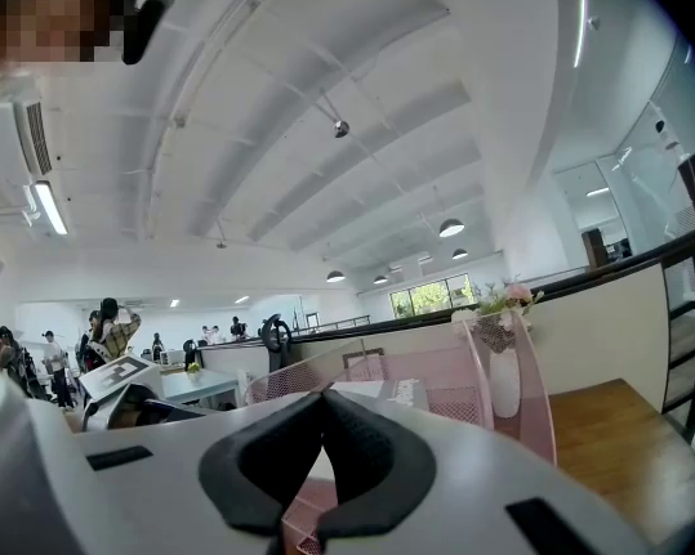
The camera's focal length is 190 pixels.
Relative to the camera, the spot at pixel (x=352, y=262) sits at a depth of 6.02 metres.
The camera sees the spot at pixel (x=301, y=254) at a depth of 5.51 metres.
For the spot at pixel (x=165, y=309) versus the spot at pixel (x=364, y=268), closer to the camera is the spot at pixel (x=165, y=309).
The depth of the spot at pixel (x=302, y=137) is 2.52 metres.
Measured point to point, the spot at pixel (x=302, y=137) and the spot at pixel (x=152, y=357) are 5.25 metres apart.
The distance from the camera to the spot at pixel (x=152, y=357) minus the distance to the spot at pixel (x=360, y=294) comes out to -2.91 metres.
